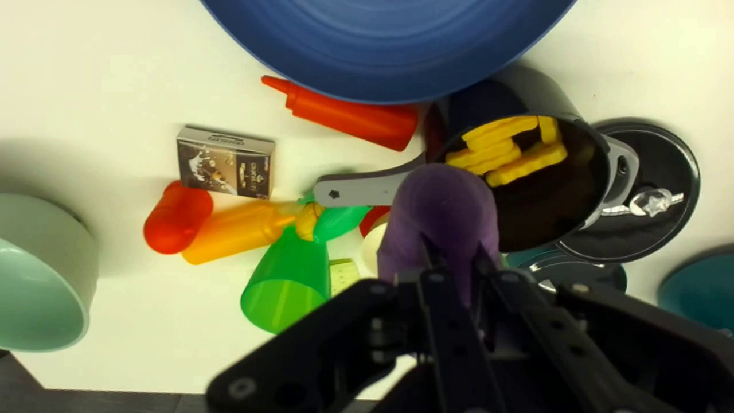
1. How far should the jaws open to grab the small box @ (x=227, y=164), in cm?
5.2 cm
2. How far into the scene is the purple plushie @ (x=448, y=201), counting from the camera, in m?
0.162 m
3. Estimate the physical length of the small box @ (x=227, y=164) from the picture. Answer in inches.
3.0 in
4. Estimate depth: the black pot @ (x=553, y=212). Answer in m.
0.314 m
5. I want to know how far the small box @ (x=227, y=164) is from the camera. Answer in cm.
33.9 cm
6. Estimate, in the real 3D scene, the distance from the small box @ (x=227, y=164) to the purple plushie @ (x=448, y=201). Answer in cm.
23.1 cm
